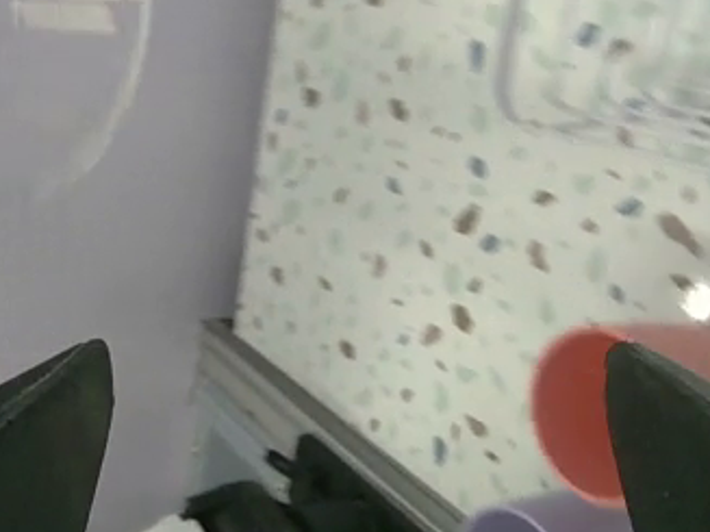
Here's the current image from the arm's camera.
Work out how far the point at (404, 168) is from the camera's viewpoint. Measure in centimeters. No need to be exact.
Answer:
63
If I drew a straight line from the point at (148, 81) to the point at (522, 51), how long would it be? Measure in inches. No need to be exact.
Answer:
14
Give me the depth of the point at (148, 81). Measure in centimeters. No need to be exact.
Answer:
75
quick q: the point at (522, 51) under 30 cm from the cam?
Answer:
no
